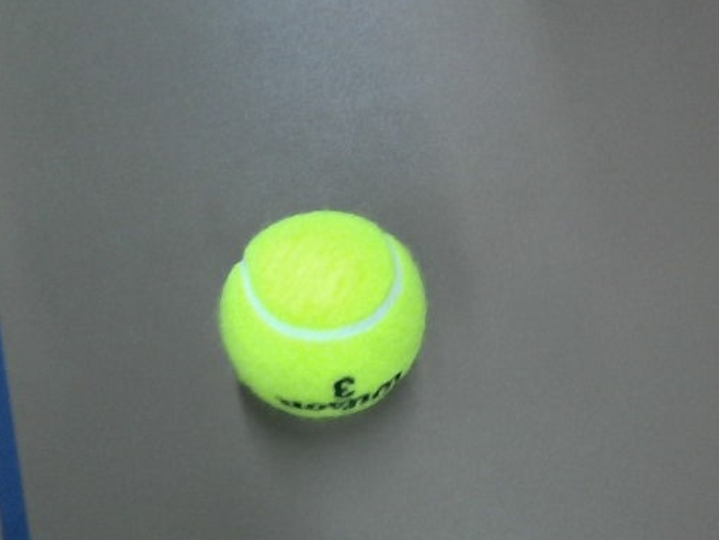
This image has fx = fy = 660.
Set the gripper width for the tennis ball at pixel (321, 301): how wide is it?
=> Maybe 6.2 centimeters.
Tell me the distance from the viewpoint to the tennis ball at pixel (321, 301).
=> Maybe 19.5 centimeters.
